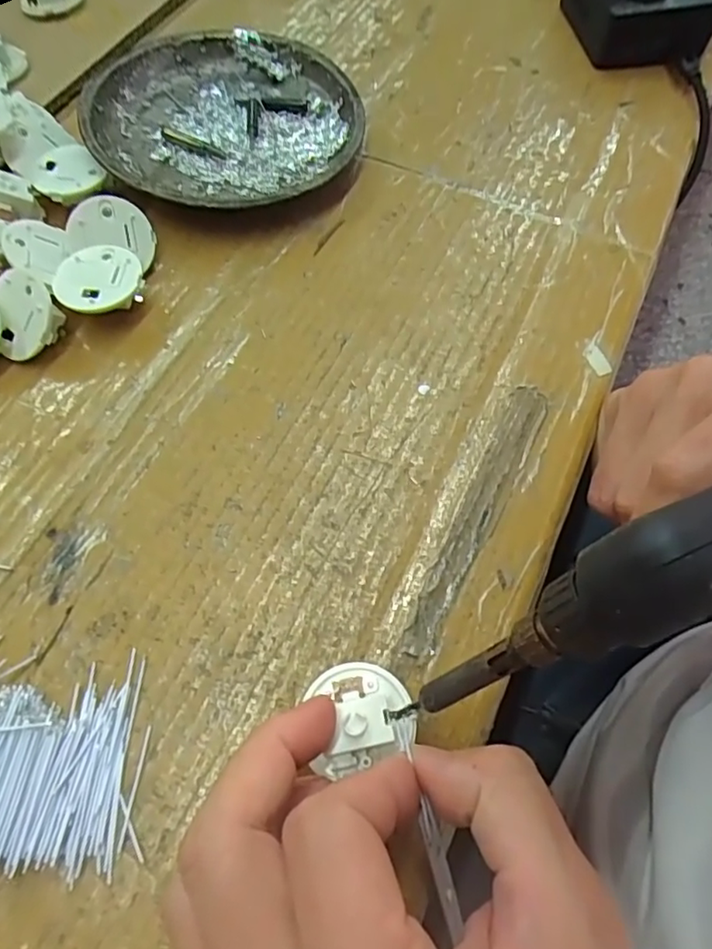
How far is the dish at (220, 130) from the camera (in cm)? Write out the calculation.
Edge pixels: (81, 132), (364, 108)
Real size: about 15.5 cm
Apparent size = sqrt((364 - 81)^2 + (132 - 108)^2) = 284 px
Focal length: about 590 px
Distance from the camera = focal length * real size / apparent size = 590 * 15.5 / 284 = 32.2 cm
